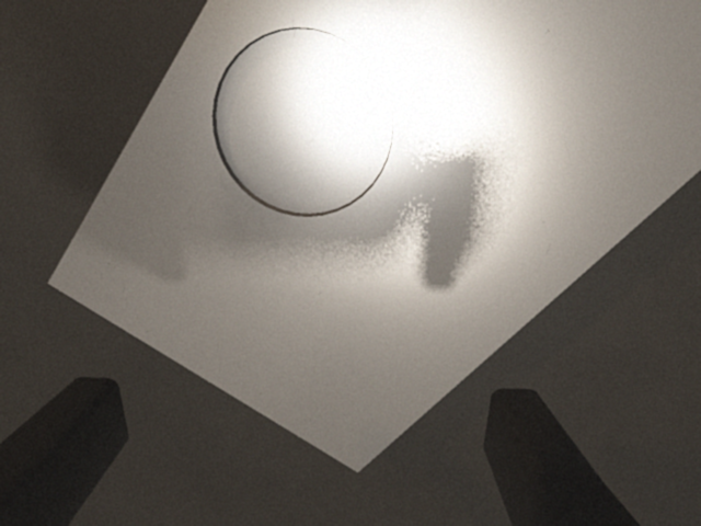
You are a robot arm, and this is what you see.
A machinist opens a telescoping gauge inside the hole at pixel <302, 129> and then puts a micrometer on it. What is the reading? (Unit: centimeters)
5.5 centimetres
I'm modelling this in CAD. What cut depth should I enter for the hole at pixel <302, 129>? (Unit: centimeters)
0.4 centimetres
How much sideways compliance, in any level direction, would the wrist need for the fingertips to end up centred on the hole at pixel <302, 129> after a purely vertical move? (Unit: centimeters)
5.2 centimetres
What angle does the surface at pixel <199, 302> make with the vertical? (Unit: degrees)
90°
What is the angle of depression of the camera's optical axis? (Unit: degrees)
67°
